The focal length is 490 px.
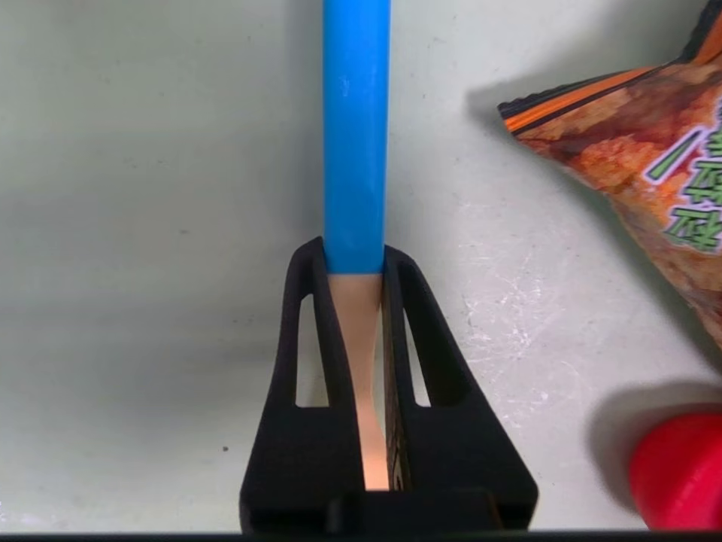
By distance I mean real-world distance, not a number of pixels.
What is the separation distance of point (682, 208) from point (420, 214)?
55 mm

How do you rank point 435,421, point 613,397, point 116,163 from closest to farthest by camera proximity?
point 435,421, point 116,163, point 613,397

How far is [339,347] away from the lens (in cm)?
11.1

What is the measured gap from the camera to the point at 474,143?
0.127 m

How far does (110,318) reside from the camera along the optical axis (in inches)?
4.97

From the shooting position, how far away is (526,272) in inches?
5.37

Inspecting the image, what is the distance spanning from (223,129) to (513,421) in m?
0.115

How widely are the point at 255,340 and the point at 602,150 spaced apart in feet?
0.308

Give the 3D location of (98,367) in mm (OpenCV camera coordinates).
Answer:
(-74, 27, 129)

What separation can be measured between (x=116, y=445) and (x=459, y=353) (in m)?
0.101

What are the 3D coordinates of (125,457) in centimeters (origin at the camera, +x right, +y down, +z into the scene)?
(-6.9, 5.5, 13.5)

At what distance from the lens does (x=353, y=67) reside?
4.72 inches

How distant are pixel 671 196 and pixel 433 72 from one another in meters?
0.059

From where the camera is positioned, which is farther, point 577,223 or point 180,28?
point 577,223

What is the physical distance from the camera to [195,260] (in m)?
0.125

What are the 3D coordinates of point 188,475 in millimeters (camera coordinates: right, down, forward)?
(-51, 61, 139)

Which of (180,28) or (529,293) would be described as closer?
(180,28)

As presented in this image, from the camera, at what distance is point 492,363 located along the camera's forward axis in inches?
5.56

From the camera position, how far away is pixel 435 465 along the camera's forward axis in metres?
0.087

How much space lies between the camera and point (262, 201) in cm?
12.4

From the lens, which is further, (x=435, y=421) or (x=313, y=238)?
(x=313, y=238)

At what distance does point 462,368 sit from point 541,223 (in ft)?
0.164

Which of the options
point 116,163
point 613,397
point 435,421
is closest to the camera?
point 435,421
